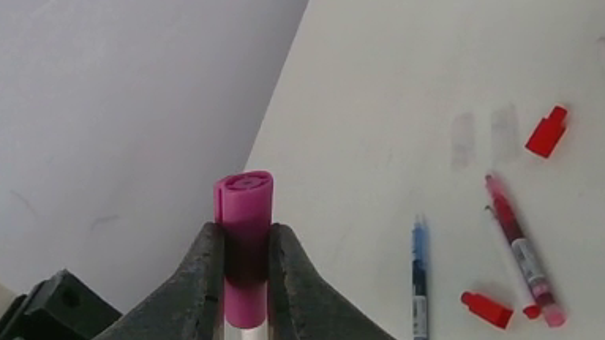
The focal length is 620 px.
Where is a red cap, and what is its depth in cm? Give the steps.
Location: (484, 306)
Opposite edges: (461, 295), (509, 320)
Size in pixels = sqrt((509 - 461)^2 + (320 - 295)^2) = 54 px
True size ≈ 3.3 cm
Depth = focal length * true size / size in pixels = 620 * 3.3 / 54 = 37.9 cm
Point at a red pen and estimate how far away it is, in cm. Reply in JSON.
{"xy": [533, 274], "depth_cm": 37.5}
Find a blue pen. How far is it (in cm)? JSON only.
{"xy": [420, 321], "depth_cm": 43.3}
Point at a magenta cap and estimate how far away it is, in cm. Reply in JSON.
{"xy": [242, 195], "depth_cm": 13.6}
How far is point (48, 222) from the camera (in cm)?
71.3
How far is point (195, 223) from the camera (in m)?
0.799
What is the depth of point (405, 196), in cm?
50.3
